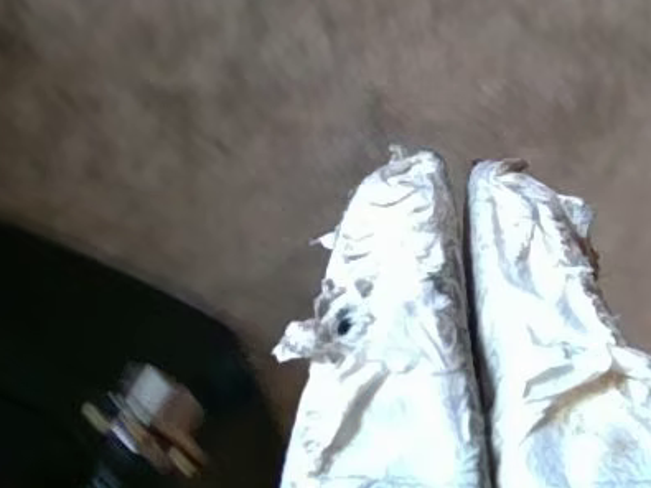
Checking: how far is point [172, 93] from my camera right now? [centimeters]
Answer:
49.6 cm
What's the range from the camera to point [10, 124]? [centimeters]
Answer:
51.1 cm
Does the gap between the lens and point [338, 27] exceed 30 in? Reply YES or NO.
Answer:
NO
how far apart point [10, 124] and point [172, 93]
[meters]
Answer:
0.081 m
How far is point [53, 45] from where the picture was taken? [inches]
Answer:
19.2 in
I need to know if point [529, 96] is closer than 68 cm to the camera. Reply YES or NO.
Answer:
YES
